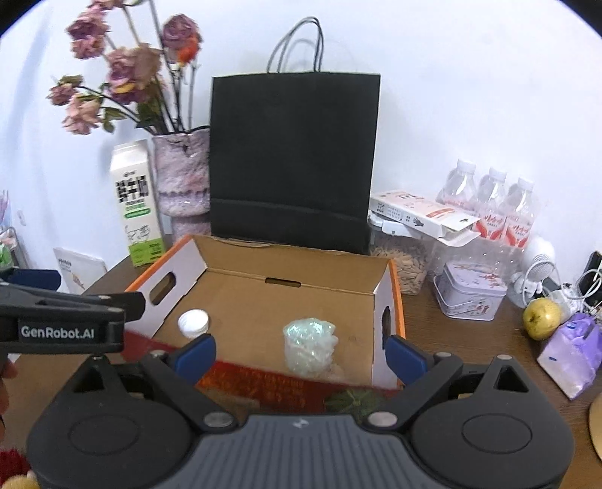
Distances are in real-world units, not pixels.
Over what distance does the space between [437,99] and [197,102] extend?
44.4 centimetres

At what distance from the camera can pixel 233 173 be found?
1.311 ft

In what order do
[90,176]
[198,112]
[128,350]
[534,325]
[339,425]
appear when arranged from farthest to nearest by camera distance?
[90,176] → [198,112] → [534,325] → [128,350] → [339,425]

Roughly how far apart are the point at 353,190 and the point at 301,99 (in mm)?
144

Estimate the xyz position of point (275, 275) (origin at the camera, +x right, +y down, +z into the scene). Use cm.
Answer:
(-4.3, 0.7, 45.1)

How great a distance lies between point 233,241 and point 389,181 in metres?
0.282

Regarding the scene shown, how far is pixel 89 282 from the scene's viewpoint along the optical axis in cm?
86.1

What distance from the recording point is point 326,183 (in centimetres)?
36.8

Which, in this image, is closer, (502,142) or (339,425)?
(339,425)

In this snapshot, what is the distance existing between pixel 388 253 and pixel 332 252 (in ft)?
0.290

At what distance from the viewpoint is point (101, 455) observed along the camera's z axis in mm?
35

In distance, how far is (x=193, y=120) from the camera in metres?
0.477

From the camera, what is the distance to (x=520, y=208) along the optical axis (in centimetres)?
36.7

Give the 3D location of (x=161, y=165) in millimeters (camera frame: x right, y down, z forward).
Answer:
(-232, -175, 400)

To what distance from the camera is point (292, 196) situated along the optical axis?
1.296 feet

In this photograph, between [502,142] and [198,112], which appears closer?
[502,142]

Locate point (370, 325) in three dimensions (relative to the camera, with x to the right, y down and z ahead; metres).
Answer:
(0.095, 0.076, 0.378)

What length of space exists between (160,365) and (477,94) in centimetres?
52.4

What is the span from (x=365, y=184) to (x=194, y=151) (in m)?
0.271

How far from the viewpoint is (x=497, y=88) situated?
0.997ft

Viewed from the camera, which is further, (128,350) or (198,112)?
(198,112)

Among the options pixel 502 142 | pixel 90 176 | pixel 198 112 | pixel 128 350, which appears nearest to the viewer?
pixel 128 350

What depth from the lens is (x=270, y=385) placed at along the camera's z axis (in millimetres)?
238
